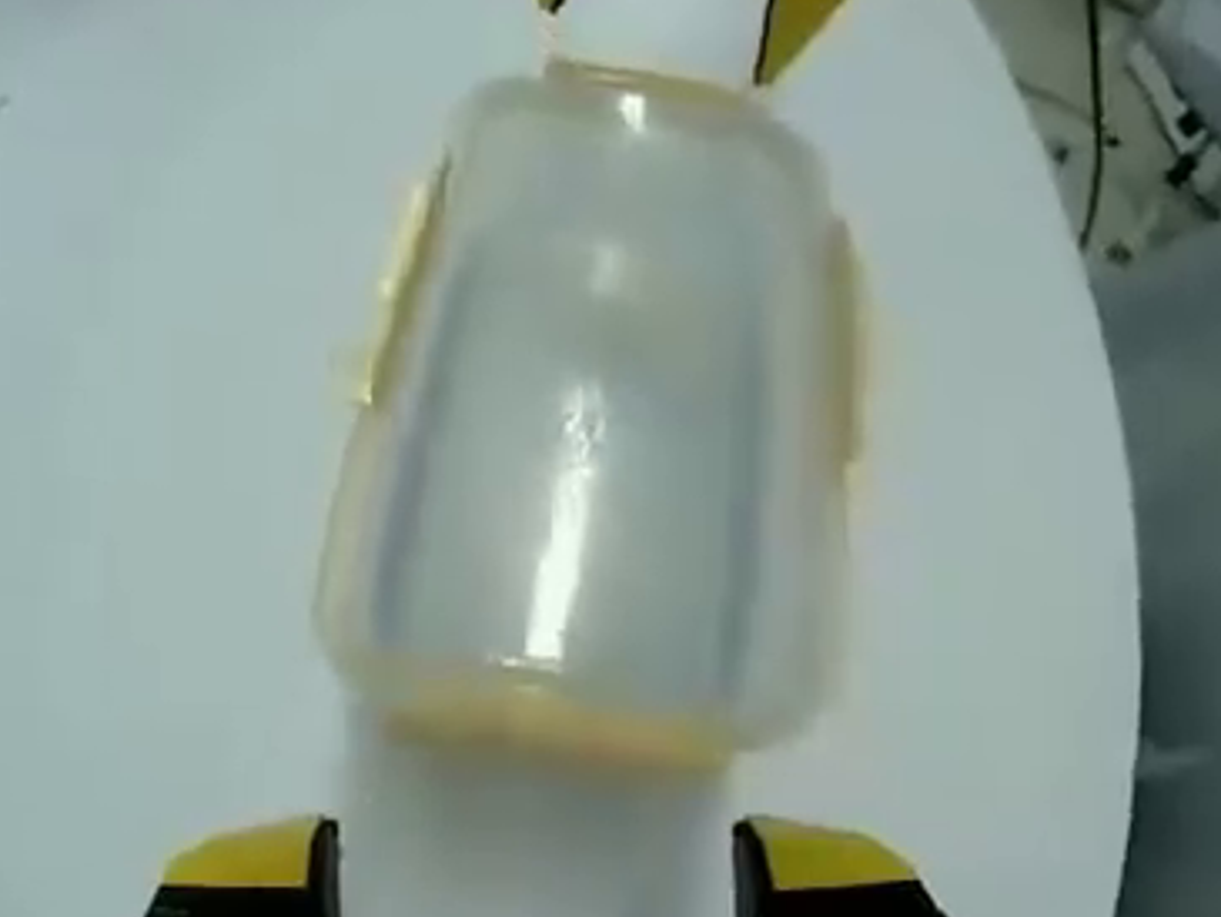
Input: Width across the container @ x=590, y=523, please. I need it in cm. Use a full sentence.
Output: The container @ x=590, y=523 is roughly 16.6 cm across.
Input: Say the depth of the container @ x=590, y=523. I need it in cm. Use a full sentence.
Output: From where the picture was taken, the container @ x=590, y=523 is about 21.5 cm away.
